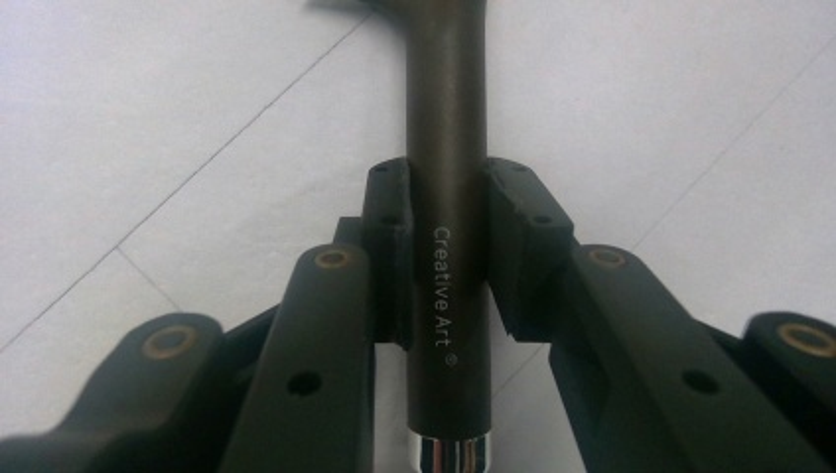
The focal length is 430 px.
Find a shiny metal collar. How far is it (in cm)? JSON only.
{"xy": [448, 454], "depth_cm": 9.0}
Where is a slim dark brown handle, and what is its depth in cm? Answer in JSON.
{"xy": [448, 148], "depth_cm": 9.0}
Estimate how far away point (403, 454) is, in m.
0.103
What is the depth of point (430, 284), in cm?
9.2
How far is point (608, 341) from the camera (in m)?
0.065
